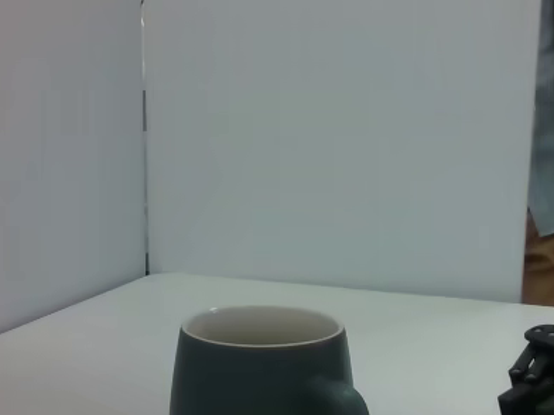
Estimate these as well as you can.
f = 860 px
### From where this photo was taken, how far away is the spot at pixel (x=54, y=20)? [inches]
30.3 in

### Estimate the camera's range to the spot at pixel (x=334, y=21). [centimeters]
88.0 cm

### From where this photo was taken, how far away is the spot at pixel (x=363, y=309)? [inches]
32.2 in

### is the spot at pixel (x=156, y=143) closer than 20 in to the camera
no

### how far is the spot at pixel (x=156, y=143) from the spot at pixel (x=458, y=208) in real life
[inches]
13.2 in

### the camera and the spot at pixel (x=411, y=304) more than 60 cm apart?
yes

